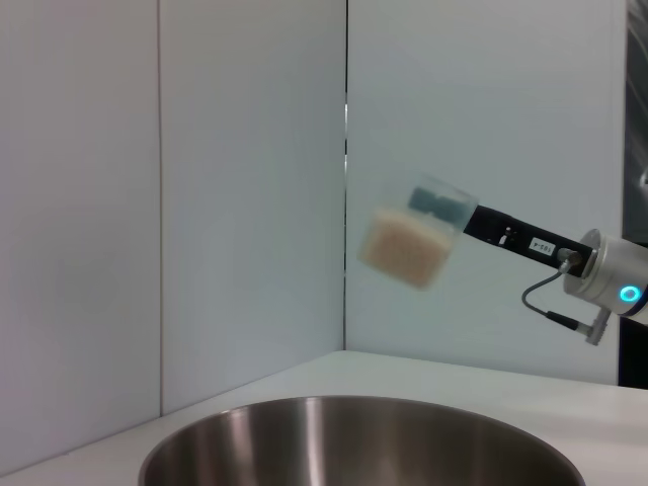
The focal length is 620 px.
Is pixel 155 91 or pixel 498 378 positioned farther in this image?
pixel 498 378

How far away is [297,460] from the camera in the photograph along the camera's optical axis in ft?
1.320

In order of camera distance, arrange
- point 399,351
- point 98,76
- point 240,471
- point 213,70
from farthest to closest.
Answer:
point 399,351 > point 213,70 > point 98,76 > point 240,471

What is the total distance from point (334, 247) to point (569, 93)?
1.288ft

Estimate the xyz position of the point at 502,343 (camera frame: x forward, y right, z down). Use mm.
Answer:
(869, 260, 138)

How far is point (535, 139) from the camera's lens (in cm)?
83.7

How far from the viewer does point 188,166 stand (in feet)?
2.222

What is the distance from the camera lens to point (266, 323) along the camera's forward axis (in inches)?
31.96

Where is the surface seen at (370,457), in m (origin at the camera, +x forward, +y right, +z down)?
(0.407, 0.035, 0.139)

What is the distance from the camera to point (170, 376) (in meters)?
0.667

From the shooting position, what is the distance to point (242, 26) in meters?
0.749

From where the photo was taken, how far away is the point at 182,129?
0.667m

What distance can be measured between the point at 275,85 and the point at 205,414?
1.388ft

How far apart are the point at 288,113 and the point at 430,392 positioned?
0.408 meters

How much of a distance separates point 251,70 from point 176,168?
185 millimetres

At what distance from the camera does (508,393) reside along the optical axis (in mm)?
754

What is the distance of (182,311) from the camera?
0.679 meters

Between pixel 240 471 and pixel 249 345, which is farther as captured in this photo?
pixel 249 345

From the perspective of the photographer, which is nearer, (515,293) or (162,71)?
(162,71)

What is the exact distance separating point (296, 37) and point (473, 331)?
1.583 feet

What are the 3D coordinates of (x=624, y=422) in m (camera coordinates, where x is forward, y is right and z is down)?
(0.649, 0.320, 0.185)

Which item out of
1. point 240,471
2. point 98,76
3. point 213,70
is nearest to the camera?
point 240,471

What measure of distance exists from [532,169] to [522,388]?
29.1cm
